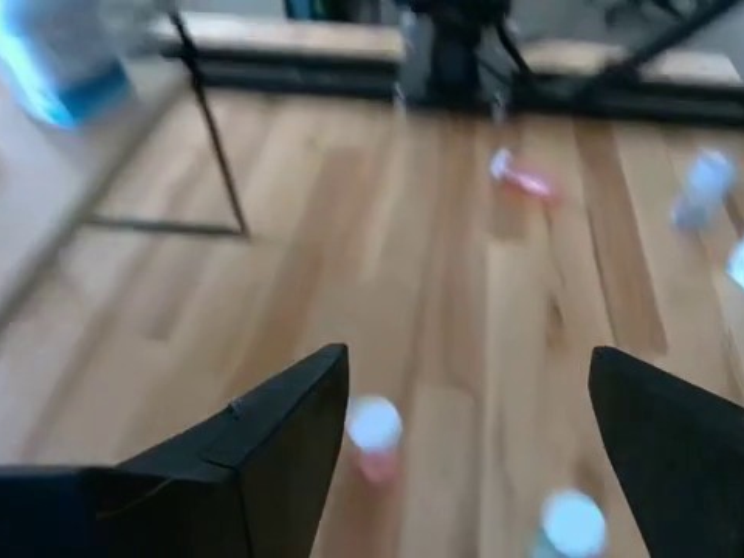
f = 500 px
[request] Tell me if the small white bottle at (712, 175) would slide into a 2 cm opening without touching the sides. (Y/N)
[reply] N
[request] Depth of the small white bottle at (712, 175) from the viewer?
[reply] 40.3 cm
[request] how long is the thing, the small white bottle at (712, 175)
[reply] 6.8 cm
